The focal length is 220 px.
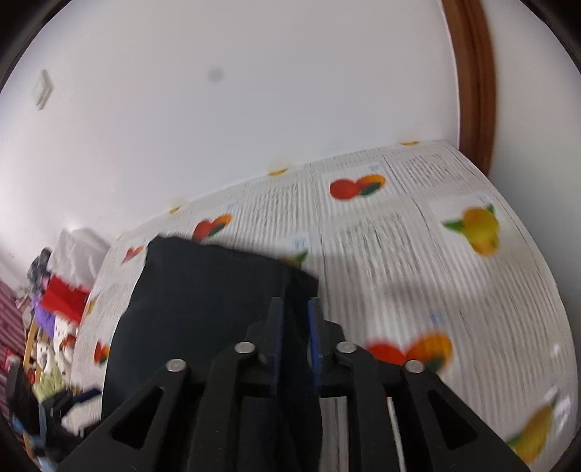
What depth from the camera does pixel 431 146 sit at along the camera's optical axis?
0.319m

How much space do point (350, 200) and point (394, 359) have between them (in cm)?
21.0

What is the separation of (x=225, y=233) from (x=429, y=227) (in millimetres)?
290

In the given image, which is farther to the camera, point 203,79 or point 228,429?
point 203,79

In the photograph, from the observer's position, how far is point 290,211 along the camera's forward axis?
1.059ft

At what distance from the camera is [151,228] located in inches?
18.30

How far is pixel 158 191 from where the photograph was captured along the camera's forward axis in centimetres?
43.9

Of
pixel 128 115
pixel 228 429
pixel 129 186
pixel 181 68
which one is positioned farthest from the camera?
pixel 129 186

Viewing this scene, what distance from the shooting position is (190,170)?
408 millimetres

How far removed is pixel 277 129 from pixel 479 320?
0.395m

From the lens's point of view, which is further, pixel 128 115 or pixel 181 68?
pixel 128 115

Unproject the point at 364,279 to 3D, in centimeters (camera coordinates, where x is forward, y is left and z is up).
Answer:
(21.9, -7.2, -3.4)

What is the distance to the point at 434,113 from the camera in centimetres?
29.6

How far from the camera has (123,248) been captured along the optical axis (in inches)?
18.54

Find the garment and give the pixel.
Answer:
(203, 309)

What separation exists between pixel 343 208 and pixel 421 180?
127mm

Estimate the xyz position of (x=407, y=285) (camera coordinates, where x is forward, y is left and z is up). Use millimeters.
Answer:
(198, -111, -38)

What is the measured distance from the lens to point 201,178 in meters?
0.422
